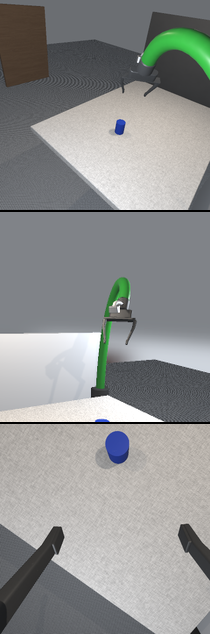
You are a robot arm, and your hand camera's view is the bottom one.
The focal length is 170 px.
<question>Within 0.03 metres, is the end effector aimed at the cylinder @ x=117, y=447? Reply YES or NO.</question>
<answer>YES</answer>
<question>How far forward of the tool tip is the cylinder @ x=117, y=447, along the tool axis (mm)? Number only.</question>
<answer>266</answer>
